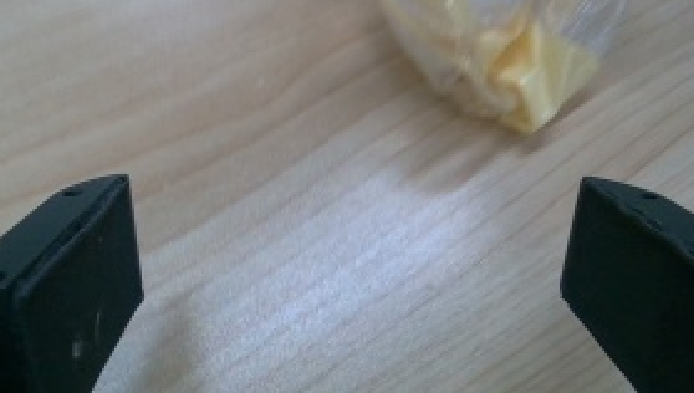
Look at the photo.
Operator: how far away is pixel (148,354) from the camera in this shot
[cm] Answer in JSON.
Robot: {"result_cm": 11.1}
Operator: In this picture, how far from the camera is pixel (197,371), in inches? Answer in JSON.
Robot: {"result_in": 4.4}
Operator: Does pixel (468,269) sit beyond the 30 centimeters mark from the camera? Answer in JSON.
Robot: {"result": false}
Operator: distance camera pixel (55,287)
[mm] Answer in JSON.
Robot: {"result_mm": 70}
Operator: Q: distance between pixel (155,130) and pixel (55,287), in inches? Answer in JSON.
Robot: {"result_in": 2.9}
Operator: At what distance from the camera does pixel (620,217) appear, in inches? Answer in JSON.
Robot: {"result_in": 3.5}
